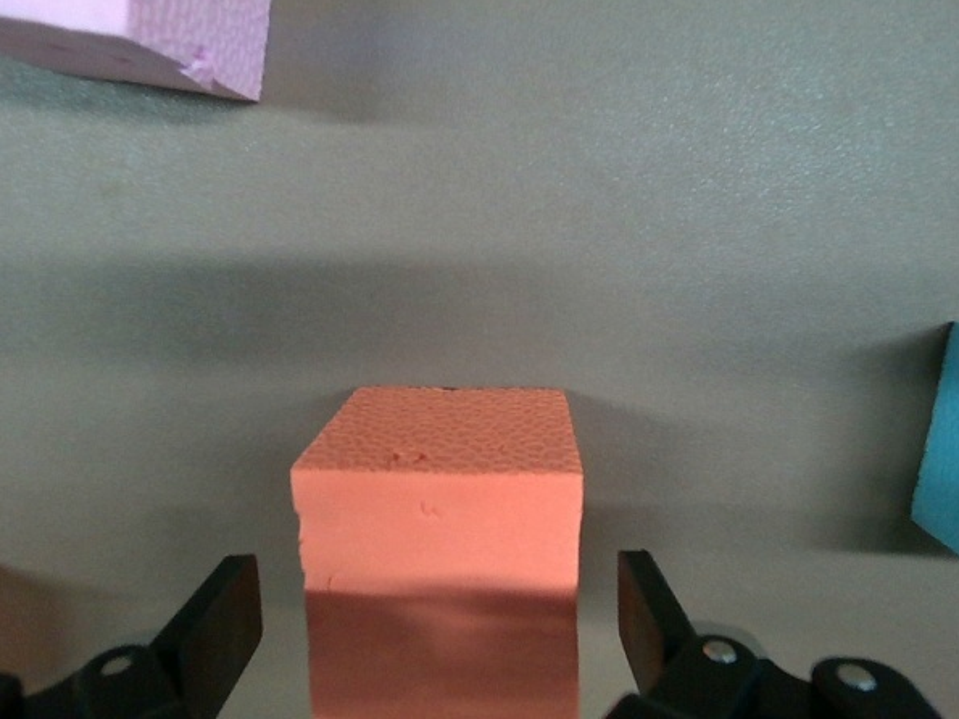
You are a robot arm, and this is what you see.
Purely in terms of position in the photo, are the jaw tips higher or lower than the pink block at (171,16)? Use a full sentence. The jaw tips are lower in the photo.
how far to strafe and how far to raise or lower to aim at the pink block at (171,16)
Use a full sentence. To aim the arm at the pink block at (171,16), jog it 52 millimetres to the left and 128 millimetres up.
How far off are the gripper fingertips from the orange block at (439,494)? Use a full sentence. Measured at the fingertips, my distance to the orange block at (439,494) is 48 millimetres.
